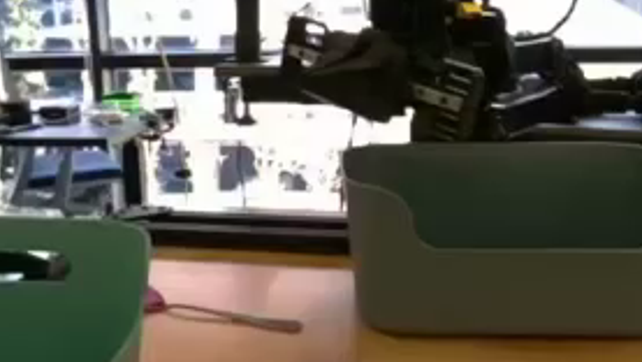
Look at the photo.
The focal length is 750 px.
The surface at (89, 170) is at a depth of 3.0 m.
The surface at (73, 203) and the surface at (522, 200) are 2.7 m apart.
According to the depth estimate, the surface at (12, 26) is 3.4 m from the camera.
